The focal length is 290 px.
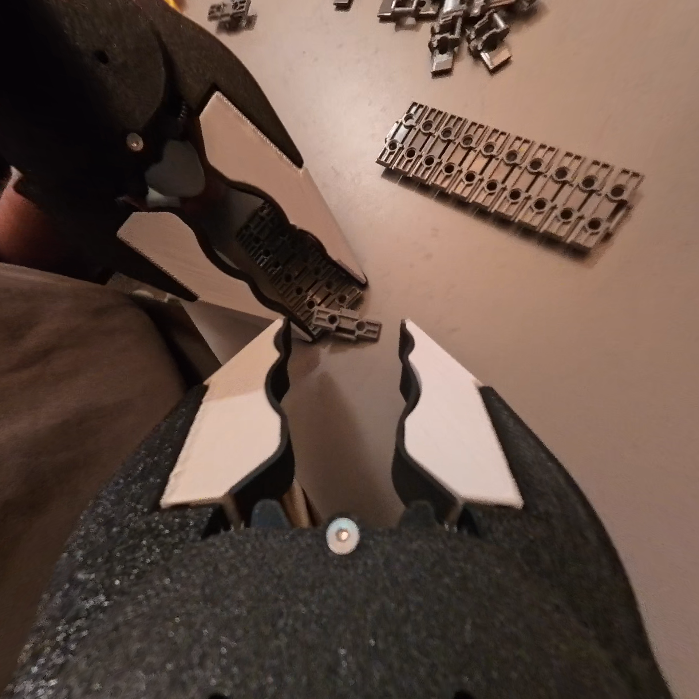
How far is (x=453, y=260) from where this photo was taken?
0.16 m

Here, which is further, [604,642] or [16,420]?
[16,420]

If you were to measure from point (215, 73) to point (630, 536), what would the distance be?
250 millimetres

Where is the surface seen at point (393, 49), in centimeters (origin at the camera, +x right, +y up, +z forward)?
(2.7, 18.3, 17.9)

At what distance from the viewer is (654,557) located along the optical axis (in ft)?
0.39

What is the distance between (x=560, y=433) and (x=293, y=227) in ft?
0.52

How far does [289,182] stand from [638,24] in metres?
0.18

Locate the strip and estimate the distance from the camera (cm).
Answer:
[299,272], 18.0 cm

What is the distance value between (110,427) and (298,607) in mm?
180

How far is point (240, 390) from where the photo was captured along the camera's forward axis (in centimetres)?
9.0

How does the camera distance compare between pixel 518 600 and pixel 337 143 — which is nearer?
pixel 518 600

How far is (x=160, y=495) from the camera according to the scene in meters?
0.06

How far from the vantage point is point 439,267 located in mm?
159

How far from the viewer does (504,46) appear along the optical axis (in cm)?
15.4

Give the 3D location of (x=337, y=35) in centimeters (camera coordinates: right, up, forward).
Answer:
(-0.8, 20.7, 19.3)

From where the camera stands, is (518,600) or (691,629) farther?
(691,629)

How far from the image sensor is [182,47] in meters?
0.11

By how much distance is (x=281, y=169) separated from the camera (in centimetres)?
13.1
